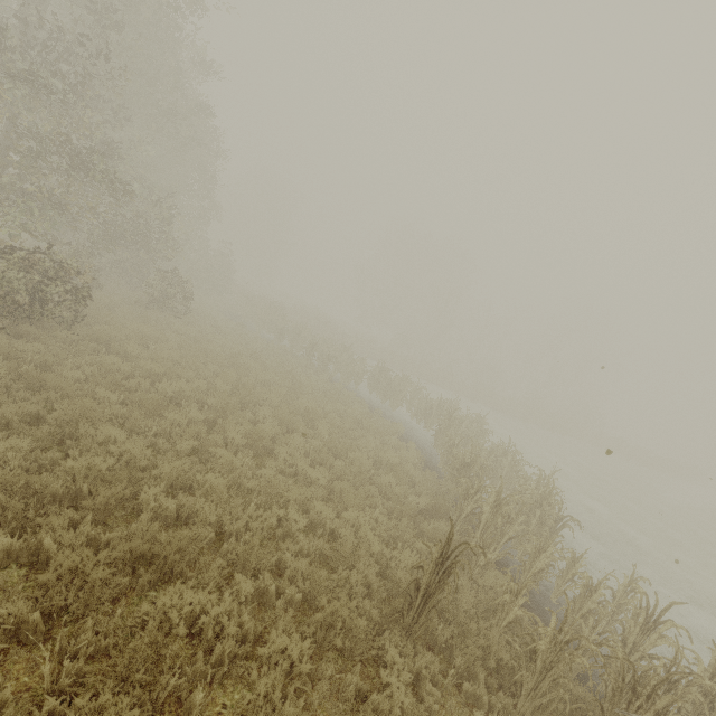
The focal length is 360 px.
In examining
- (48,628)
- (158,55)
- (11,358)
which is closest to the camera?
(48,628)

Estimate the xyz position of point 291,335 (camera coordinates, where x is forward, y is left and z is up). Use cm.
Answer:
(2383, 443, 153)

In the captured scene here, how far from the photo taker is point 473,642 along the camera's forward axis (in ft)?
18.0

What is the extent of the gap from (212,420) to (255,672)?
6330mm

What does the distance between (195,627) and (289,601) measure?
4.83 feet

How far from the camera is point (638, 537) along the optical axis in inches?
610

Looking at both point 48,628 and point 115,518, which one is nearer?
point 48,628

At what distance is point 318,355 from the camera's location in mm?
22438

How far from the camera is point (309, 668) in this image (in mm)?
3891

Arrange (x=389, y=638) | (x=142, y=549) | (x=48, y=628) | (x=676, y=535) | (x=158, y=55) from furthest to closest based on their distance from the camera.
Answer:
(x=676, y=535) > (x=158, y=55) > (x=389, y=638) > (x=142, y=549) > (x=48, y=628)

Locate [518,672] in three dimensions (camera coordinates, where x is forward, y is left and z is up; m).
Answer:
(4.96, -2.22, -4.36)

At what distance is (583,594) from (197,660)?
6444mm

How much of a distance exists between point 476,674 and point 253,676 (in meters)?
3.30

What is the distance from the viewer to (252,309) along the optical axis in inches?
1025

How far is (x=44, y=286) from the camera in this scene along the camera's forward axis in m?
9.27

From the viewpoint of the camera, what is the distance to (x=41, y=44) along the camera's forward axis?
10.9 m

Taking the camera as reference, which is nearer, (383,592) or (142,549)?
(142,549)

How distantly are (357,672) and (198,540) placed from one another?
2638 millimetres

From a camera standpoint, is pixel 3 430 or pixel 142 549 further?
pixel 3 430

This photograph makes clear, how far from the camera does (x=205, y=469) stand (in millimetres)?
7082

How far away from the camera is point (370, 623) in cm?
501

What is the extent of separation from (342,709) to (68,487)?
4647 millimetres

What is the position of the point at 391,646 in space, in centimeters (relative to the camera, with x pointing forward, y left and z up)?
(473, -44, -381)
